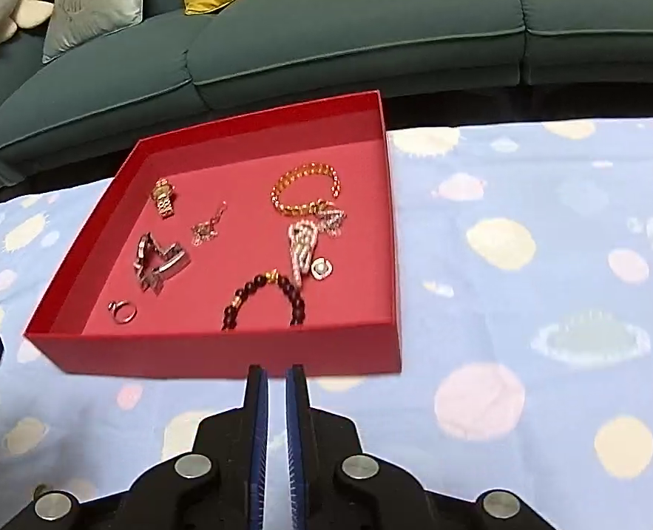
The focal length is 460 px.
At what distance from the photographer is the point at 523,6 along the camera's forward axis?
2.387 feet

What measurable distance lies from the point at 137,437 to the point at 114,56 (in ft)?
3.381

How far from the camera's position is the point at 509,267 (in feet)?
0.900

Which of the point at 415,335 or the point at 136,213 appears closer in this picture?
the point at 415,335

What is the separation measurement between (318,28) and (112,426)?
0.805 meters

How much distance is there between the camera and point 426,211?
1.068ft

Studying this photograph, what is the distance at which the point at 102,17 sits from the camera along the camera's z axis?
109.3cm

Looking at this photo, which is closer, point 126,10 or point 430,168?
point 430,168

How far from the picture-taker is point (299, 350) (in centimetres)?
22.9

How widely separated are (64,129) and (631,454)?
121.5cm

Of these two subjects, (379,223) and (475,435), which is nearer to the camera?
(475,435)

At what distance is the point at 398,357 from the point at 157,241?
24.0 centimetres

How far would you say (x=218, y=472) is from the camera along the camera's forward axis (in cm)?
7.7

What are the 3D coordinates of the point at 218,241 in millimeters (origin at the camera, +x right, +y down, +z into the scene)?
(-85, -19, 353)

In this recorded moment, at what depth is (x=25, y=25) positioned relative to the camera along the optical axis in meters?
1.125

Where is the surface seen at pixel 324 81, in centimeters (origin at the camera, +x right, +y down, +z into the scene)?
(0.2, -36.7, 86.2)

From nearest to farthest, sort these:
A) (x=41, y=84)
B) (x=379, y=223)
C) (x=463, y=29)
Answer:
(x=379, y=223), (x=463, y=29), (x=41, y=84)

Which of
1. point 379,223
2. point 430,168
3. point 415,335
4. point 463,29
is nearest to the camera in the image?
point 415,335

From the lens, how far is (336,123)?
0.392m

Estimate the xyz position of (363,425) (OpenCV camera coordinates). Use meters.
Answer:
(0.020, 0.083, 0.226)

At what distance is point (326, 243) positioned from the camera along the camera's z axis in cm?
32.4

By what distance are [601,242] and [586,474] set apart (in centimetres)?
15.9

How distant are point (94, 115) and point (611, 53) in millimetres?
1164
